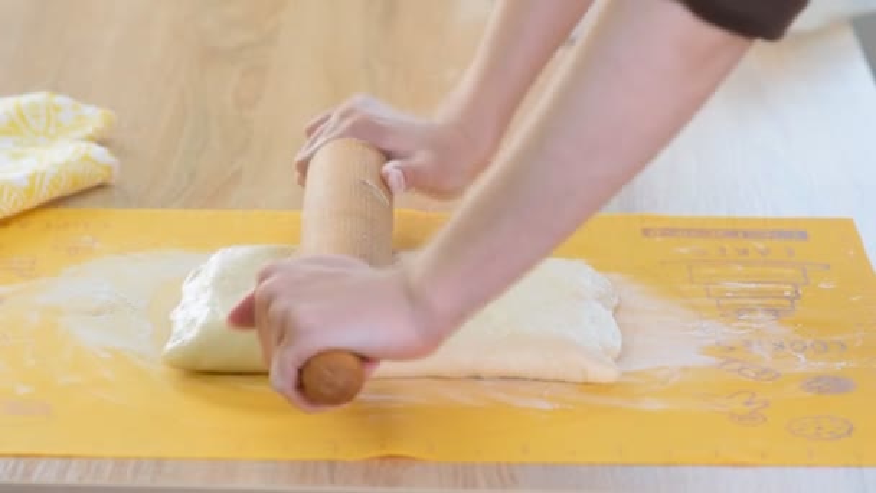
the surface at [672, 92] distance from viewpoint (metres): 1.15
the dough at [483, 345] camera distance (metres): 1.39
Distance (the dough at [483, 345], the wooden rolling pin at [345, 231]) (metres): 0.13
